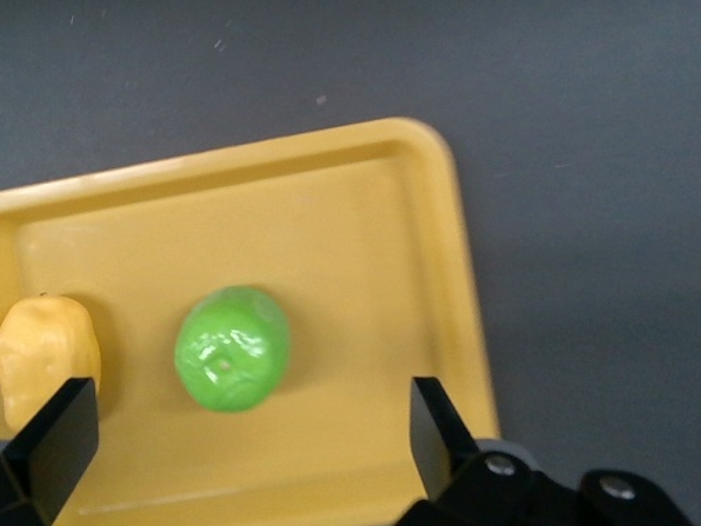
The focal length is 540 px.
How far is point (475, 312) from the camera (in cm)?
34.3
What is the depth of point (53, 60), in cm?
37.1
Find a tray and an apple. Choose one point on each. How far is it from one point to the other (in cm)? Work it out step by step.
Tray: at (385, 191), depth ≈ 36.5 cm
Apple: at (232, 347), depth ≈ 29.9 cm
Offset in the image plane ≈ 13.3 cm
Depth offset = 36.5 − 29.9 = 6.6 cm
Total distance = √(offset in the image plane² + depth offset²) = √(13.3² + 6.6²) = 14.8 cm
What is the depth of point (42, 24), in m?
0.37
